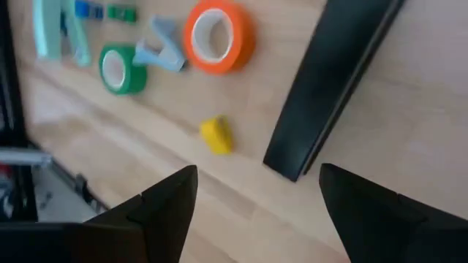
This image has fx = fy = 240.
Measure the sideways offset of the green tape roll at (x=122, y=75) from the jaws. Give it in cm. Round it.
14 cm left.
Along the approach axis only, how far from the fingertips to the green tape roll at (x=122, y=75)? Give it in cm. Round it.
19 cm.
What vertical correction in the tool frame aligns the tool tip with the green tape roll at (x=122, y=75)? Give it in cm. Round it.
2 cm up.
